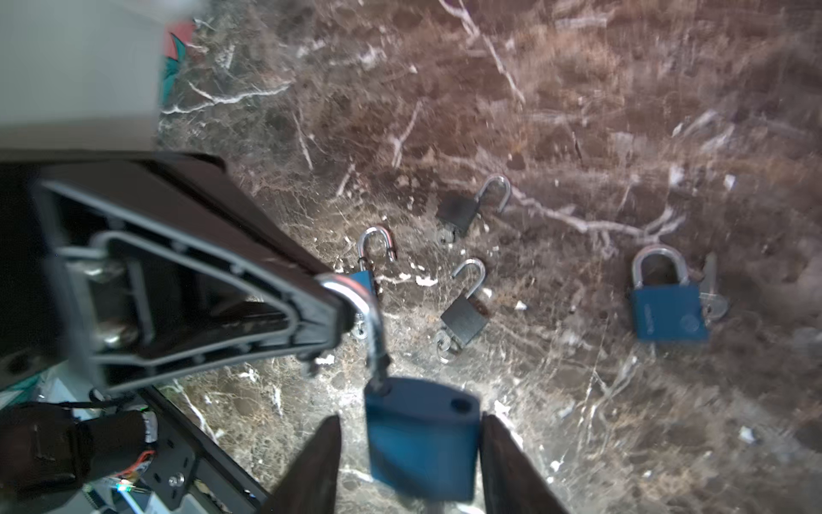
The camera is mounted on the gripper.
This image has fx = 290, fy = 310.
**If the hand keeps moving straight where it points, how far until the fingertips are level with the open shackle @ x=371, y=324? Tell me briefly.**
Around 8 mm forward.

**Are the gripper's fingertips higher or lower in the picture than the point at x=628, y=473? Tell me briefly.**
The gripper's fingertips are higher in the picture.

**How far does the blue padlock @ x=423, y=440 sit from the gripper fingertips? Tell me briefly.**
15 mm, roughly.

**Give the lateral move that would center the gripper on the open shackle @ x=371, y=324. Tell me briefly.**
Looks like 10 mm left.

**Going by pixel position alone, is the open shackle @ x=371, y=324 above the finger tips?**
Yes.

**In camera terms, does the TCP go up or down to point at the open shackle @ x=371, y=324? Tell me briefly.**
Shift up.

